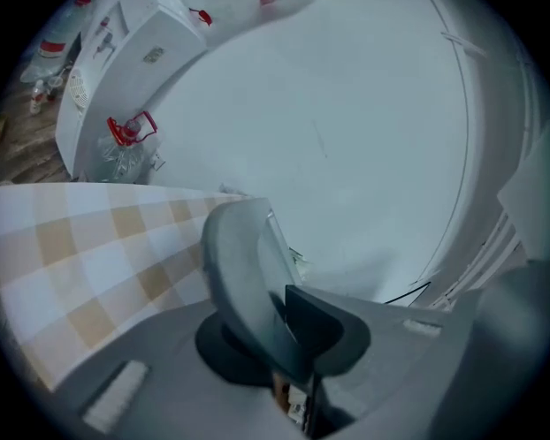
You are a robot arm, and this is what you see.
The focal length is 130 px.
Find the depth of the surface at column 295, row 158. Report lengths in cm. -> 49.8 cm or so.
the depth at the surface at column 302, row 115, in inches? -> It's roughly 15.9 in from the lens.
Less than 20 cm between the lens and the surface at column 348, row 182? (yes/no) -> No.
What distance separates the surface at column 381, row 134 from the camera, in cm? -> Somewhere near 39.8 cm.
